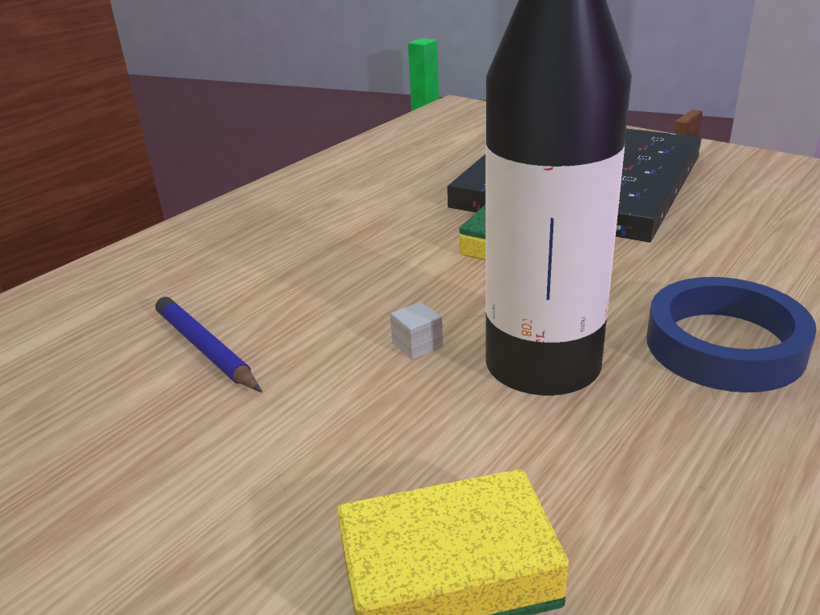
Check if the block at [416, 330] is closer to camera than the spot at pixel [39, 202]. Answer yes or no.
yes

Tell me how far it is between the sponge at [454, 550] and the spot at pixel [709, 305]. Give it in centimetres.
29.5

Quick one: depth of the spot at pixel [446, 502]? Give it in centimetres.
35.5

